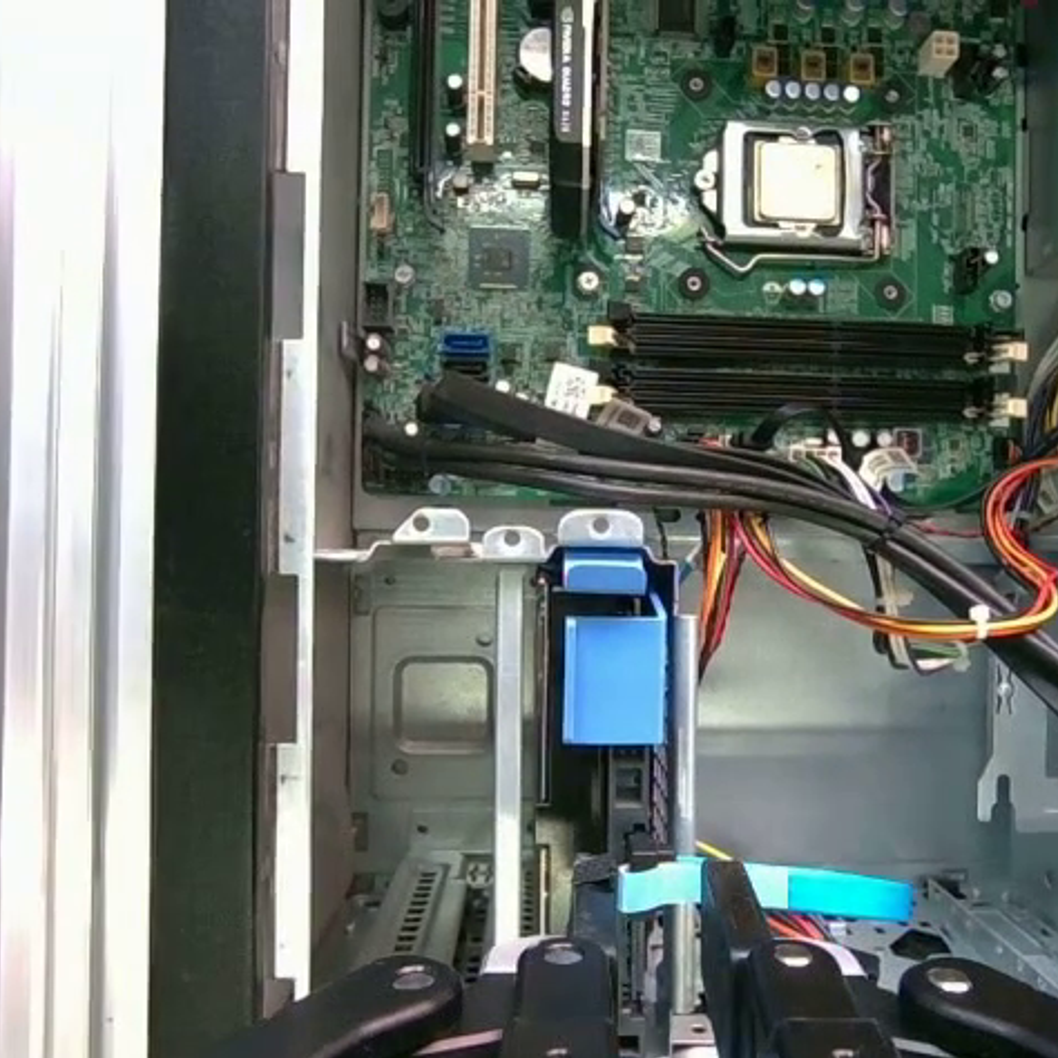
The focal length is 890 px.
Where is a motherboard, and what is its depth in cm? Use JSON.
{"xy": [657, 217], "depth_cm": 32.4}
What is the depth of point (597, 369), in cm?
31.5
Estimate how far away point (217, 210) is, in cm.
15.8
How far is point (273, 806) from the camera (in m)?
0.16
